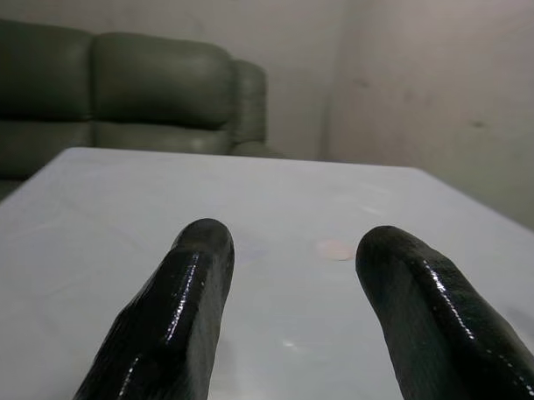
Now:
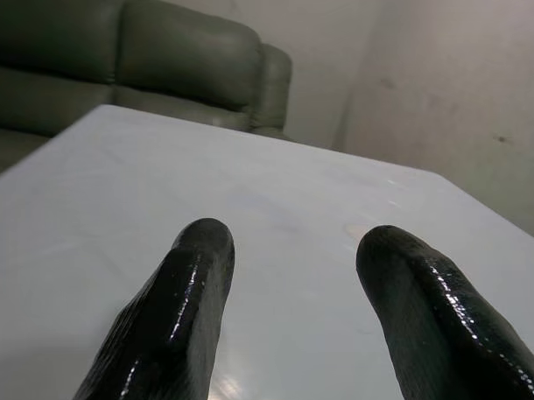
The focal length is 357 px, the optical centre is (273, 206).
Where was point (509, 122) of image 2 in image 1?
[482, 108]
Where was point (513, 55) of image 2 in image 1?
[476, 41]
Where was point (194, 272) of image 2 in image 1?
on the gripper
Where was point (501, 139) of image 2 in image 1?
[477, 125]
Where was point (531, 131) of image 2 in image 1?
[505, 114]
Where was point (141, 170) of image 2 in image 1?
[104, 212]
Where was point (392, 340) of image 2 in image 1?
on the gripper
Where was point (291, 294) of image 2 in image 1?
[249, 325]
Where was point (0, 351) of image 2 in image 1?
out of view
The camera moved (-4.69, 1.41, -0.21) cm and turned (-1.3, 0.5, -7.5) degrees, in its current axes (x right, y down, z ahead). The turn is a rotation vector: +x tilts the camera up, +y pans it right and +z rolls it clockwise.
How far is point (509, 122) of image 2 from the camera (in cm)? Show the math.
Same point in image 1: (482, 108)
Lens distortion: small
Without the rotation = (482, 108) rotated by (1.3, -0.5, 7.5) degrees = (491, 128)
Parallax in x = 491 − 509 = -18 px
Pixels from centre = 491 − 273 = 218 px
Depth = (focal length × move right − pixels from centre × move ahead) ÷ parallax = (357 × (-4.69) − 218 × (-0.21)) ÷ (-18) = (-1674.33 − (-45.78)) ÷ (-18) = -1628.55 ÷ (-18) = 90.5 cm
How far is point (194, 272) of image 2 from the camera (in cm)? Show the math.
Same point in image 1: it moves with the camera, so can't triangulate
Depth by eye ≈ 6.9 cm
